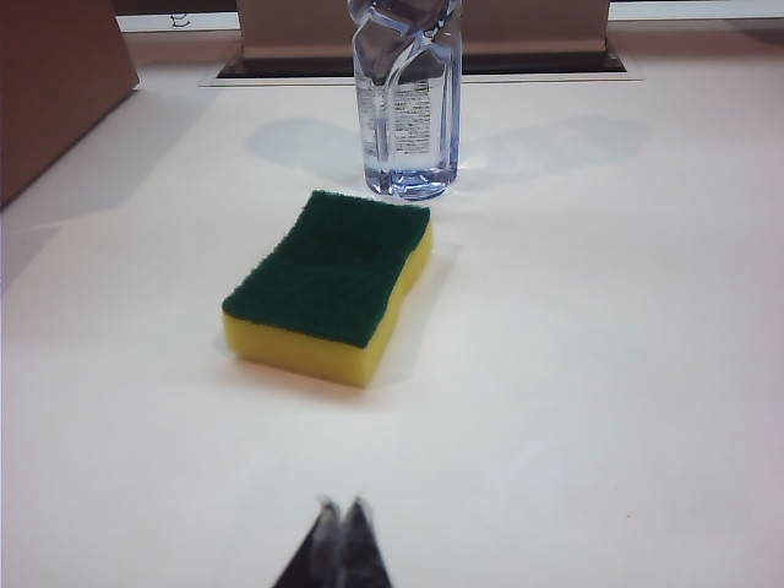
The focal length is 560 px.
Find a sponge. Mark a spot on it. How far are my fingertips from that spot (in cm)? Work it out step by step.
Where the fingertips would meet: at (347, 509), depth ≈ 9.6 cm
Sponge: at (314, 311), depth ≈ 24.5 cm
Ahead = object depth - fingertip depth = 24.5 - 9.6 = 14.9 cm
Right of the fingertips ≈ -2.8 cm
Down from the fingertips ≈ -2.9 cm
Straight-line distance = √(ahead² + right² + down²) = √(14.9² + (-2.8)² + (-2.9)²) = 15.4 cm
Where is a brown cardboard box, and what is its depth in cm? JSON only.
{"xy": [66, 67], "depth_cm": 41.7}
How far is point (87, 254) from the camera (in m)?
0.328
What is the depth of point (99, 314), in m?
0.289
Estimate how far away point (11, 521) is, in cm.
20.6
